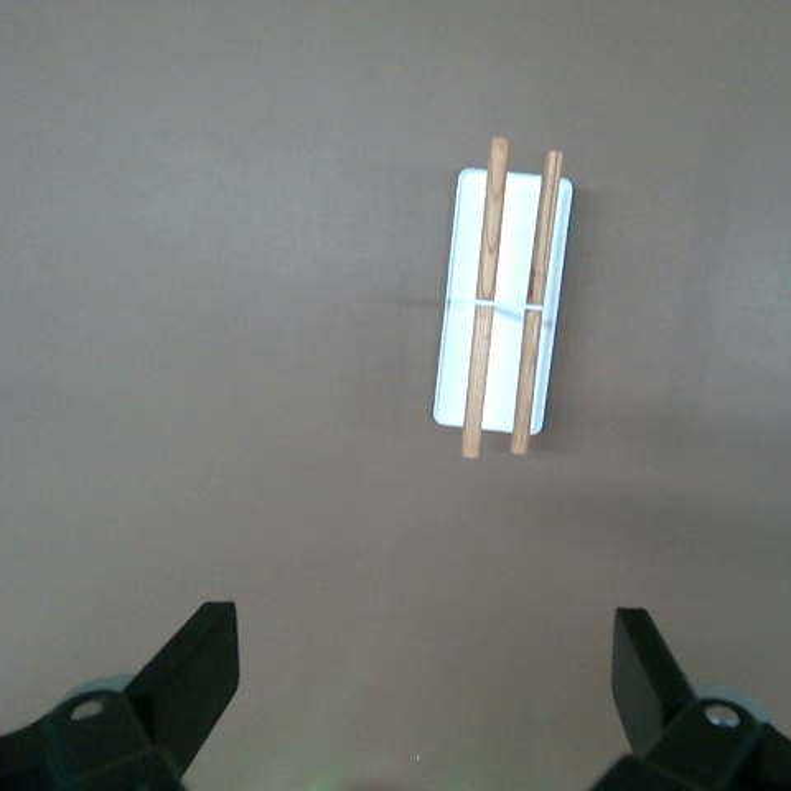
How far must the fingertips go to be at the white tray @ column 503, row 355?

The gap from the gripper tips to the white tray @ column 503, row 355 is around 0.404 m.

